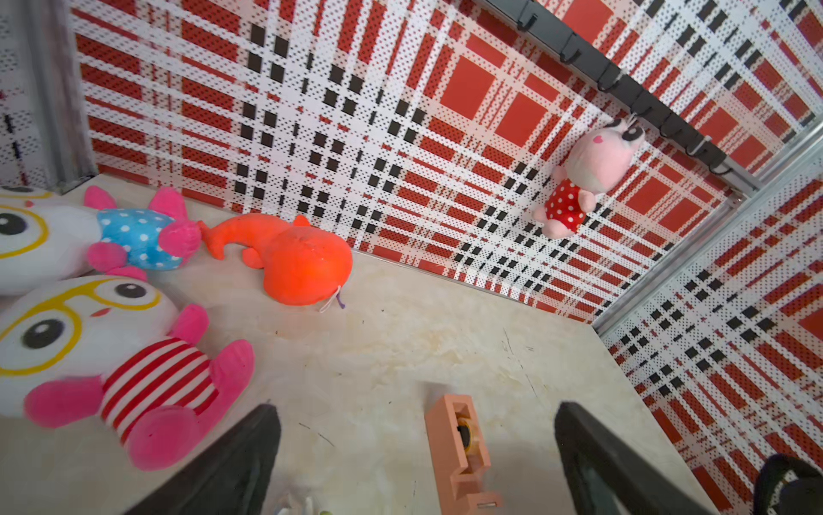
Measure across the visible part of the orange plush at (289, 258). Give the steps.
True size ~ 19.8 cm
Opposite edges: (224, 221), (341, 287)
Apparent size = sqrt((341 - 224)**2 + (287 - 221)**2) = 134 px
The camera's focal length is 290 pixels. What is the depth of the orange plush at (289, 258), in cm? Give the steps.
Distance from the camera = focal length * true size / apparent size = 290 * 19.8 / 134 = 42.9 cm
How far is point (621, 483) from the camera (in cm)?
6.6
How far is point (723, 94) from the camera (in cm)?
51.7
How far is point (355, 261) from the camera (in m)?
0.572
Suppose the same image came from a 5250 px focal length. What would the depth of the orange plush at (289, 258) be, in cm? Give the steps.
Distance from the camera = focal length * true size / apparent size = 5250 * 19.8 / 134 = 775.7 cm
